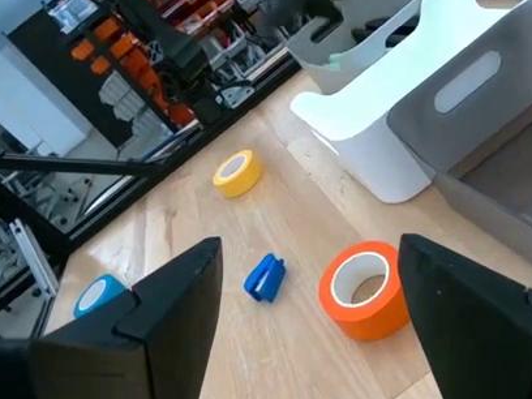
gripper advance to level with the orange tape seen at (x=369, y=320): 11.2 centimetres
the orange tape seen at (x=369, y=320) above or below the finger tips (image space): below
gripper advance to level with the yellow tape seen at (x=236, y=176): 38.4 centimetres
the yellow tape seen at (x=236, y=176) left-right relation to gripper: left
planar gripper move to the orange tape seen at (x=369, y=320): 5.0 centimetres to the right, then 11.3 centimetres down
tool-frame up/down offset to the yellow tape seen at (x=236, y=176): 12.0 centimetres down
